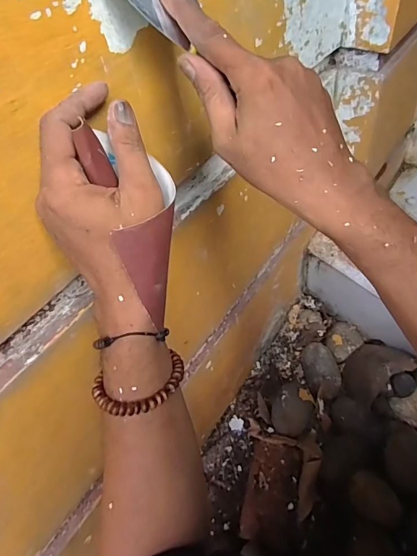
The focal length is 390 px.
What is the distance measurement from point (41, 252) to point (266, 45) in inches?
13.23

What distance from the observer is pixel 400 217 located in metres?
0.269

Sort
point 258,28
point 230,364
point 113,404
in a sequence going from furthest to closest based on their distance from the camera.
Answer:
point 230,364, point 258,28, point 113,404

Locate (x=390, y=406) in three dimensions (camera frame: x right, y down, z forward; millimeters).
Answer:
(362, 251, 810)

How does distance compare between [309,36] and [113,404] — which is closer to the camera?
[113,404]

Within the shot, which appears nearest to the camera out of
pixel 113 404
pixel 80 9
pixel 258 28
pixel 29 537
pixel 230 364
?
pixel 80 9

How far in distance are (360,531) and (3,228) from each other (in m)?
0.720

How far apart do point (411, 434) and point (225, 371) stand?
358 mm

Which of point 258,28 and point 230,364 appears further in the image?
point 230,364

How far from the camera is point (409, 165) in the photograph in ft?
3.226

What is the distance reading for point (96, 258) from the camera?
262 mm

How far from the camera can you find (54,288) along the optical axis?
0.333 m

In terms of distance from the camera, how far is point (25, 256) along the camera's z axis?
29.7cm

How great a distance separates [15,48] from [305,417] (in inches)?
29.84

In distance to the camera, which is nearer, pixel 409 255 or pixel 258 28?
pixel 409 255

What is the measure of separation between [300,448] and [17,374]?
607 mm

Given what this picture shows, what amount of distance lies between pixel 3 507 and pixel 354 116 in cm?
70.9

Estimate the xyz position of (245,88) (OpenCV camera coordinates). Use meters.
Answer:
(0.023, -0.120, 0.236)

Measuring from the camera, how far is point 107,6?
253mm

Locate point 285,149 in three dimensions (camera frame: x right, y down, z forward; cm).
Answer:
(5.0, -8.3, 24.3)

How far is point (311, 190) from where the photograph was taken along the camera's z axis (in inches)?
9.96

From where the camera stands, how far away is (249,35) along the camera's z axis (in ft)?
1.291

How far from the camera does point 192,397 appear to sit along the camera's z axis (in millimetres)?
686
